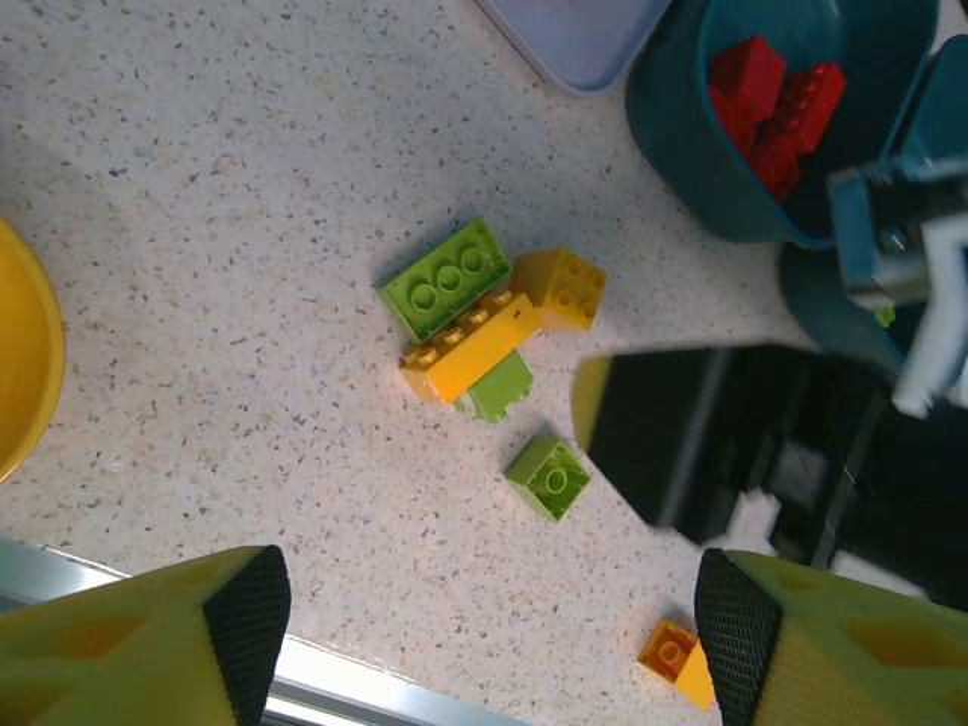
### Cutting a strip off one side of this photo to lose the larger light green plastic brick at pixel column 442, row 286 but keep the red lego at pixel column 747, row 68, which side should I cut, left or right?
left

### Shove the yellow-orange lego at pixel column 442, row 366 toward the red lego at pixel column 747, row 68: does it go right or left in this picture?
right

